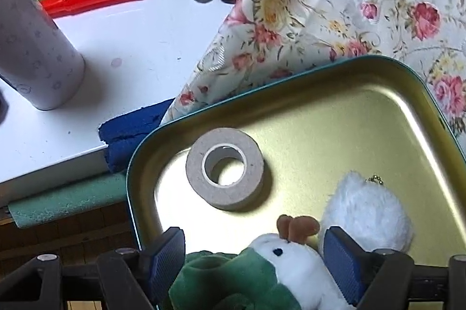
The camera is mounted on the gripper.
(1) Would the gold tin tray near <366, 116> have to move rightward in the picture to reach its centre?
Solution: no
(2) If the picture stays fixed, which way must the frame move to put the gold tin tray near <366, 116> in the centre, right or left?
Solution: right
